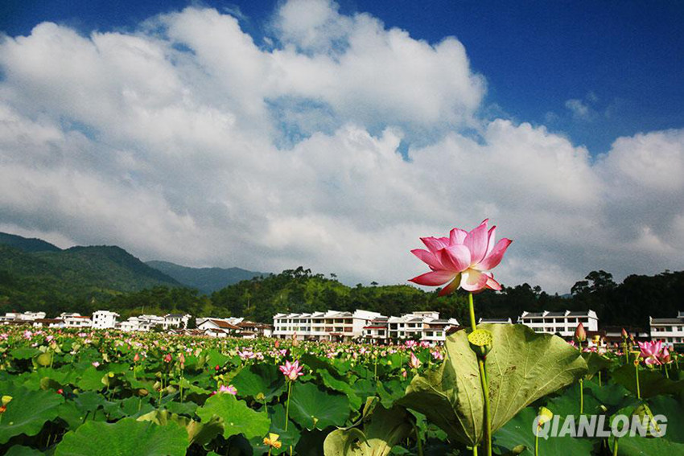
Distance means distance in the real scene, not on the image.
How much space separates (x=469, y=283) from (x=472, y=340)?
20 cm

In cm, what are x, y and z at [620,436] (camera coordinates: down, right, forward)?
(76, 102, 147)

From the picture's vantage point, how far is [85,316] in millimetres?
77375

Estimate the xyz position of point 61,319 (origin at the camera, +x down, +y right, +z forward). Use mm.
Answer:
(13605, -41591, 59750)

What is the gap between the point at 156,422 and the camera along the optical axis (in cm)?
151

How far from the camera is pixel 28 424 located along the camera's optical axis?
6.35ft

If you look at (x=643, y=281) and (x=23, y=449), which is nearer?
(x=23, y=449)

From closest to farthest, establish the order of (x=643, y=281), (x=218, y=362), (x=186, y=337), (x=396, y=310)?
(x=218, y=362), (x=186, y=337), (x=643, y=281), (x=396, y=310)

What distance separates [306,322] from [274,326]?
610 centimetres

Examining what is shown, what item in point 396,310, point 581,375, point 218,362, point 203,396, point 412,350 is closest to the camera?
point 581,375

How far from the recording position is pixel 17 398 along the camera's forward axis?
2.12 meters

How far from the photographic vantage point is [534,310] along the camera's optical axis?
6394cm

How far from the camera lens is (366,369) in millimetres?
5168

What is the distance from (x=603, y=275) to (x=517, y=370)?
77605 millimetres

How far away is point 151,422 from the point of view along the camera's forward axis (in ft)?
4.44

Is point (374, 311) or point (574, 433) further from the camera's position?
point (374, 311)

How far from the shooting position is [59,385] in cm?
262

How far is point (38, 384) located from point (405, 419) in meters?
2.81

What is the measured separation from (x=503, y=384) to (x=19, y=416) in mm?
2367

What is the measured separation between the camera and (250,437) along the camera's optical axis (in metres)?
1.79

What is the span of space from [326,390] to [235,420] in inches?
38.8

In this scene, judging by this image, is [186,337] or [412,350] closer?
[412,350]

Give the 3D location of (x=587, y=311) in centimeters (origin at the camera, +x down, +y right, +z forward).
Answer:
(1028, 3009, 4947)
